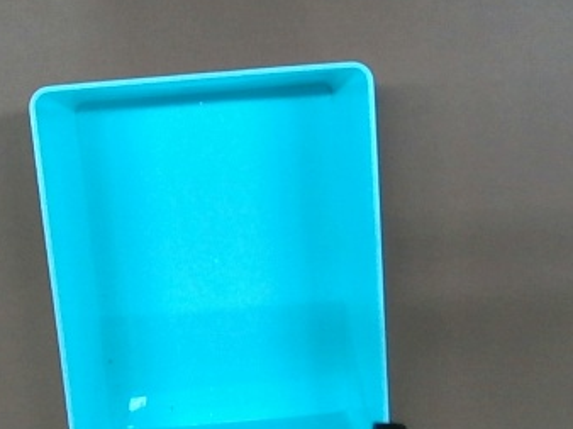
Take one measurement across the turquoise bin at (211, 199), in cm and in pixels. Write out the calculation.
Real span ≈ 23.9 cm
Edge pixels: (54, 298), (381, 271)
Span in pixels = √((381 − 54)² + (298 − 271)²) = 328 px
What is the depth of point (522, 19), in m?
0.549
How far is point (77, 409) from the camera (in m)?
0.492
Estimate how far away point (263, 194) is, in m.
0.566
